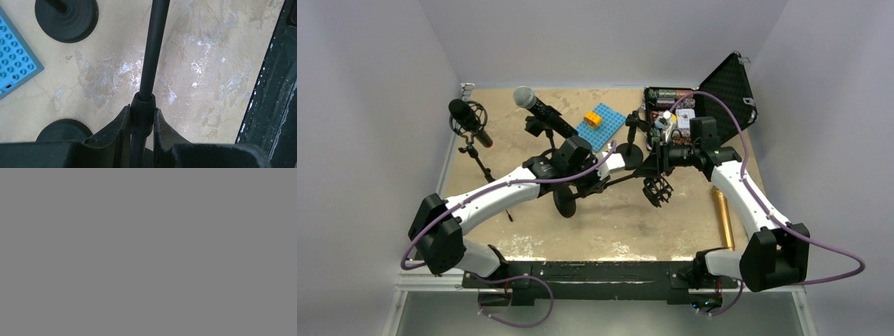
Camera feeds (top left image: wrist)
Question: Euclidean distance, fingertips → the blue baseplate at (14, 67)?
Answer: 265 millimetres

